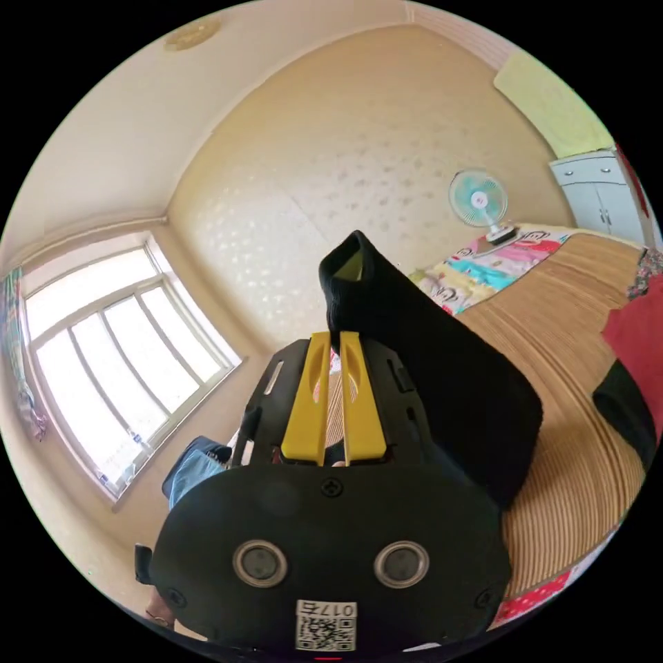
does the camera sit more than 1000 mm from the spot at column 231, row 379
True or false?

True.

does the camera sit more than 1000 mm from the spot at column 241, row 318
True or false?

True.

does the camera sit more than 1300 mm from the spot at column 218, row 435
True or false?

True.

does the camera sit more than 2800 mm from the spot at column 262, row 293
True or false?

False.

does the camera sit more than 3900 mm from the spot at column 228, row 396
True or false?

False.

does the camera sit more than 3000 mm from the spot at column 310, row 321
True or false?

False.

